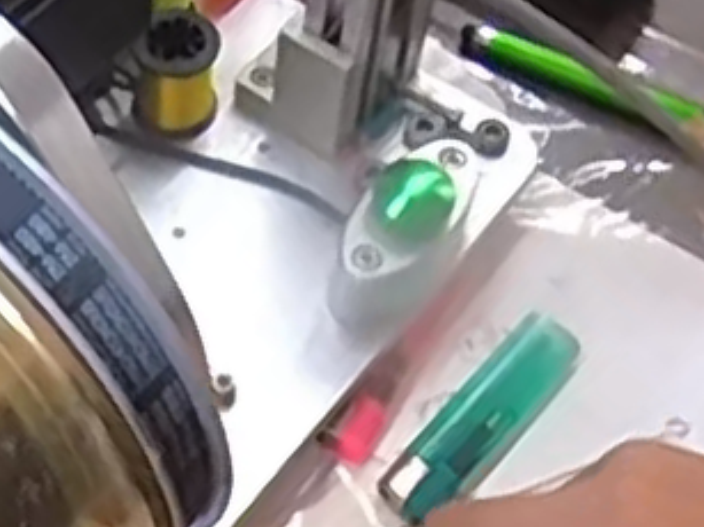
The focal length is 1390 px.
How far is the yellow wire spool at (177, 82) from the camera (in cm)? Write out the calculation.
Edges: (180, 9), (172, 140)
True size ≈ 4.1 cm
Apparent size = √((180 − 172)² + (140 − 9)²) = 131 px
Depth = focal length × true size / apparent size = 1390 × 4.1 / 131 = 43.5 cm
